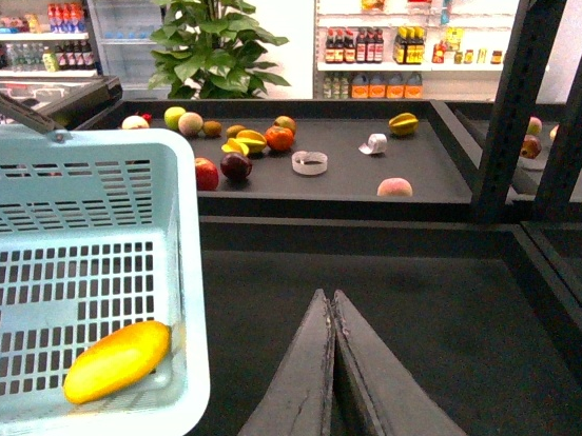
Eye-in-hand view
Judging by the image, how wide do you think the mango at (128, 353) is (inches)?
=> About 2.3in
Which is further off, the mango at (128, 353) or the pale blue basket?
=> The pale blue basket
